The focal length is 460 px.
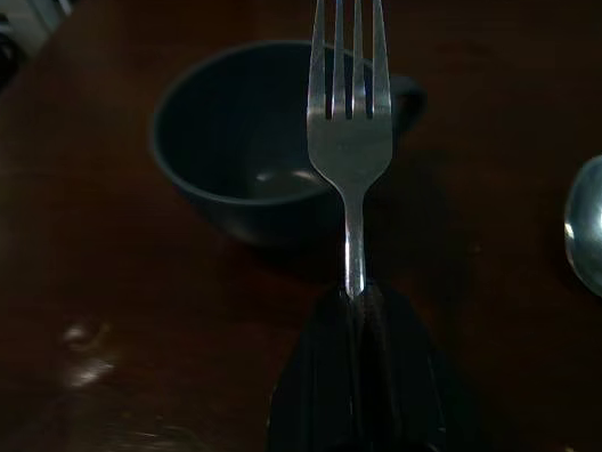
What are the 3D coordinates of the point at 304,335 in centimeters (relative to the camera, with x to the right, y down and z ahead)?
(0.1, 2.0, 8.7)

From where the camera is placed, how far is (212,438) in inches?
7.64

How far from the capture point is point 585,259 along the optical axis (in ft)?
0.69

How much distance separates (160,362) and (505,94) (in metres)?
0.26

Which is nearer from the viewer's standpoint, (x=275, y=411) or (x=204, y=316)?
(x=275, y=411)

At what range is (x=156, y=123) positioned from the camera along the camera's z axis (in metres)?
0.20

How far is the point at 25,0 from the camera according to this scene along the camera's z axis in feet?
3.85

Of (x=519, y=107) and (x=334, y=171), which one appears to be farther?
(x=519, y=107)

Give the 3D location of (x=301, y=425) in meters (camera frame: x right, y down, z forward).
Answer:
(0.000, 0.029, 0.068)

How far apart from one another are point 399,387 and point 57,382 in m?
0.20

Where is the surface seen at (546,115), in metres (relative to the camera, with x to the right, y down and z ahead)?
(0.150, -0.067, 0.285)

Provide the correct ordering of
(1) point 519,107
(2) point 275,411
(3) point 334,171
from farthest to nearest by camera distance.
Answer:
(1) point 519,107, (3) point 334,171, (2) point 275,411

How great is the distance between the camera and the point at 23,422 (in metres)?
0.20

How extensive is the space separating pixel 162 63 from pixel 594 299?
0.32 metres

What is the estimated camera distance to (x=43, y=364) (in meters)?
0.22

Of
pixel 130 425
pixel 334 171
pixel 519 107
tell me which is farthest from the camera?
pixel 519 107

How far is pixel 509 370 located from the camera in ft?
0.65

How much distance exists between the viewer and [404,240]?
241mm

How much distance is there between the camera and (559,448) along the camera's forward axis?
0.18 meters

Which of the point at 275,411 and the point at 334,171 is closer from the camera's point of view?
the point at 275,411

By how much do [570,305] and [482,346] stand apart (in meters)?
0.05

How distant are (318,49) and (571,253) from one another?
0.500ft

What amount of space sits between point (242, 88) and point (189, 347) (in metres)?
0.13
